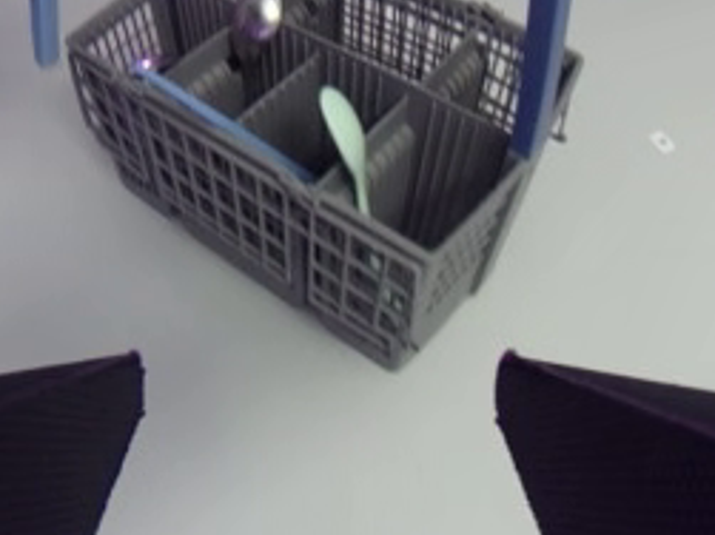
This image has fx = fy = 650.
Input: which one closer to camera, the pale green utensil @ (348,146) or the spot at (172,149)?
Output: the pale green utensil @ (348,146)
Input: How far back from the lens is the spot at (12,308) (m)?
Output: 0.337m
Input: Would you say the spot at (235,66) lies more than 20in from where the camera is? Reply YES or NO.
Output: NO
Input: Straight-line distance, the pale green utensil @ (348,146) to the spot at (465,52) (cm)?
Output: 9.6cm
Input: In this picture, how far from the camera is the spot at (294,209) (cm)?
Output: 25.6cm
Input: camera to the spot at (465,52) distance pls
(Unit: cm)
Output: 29.9cm
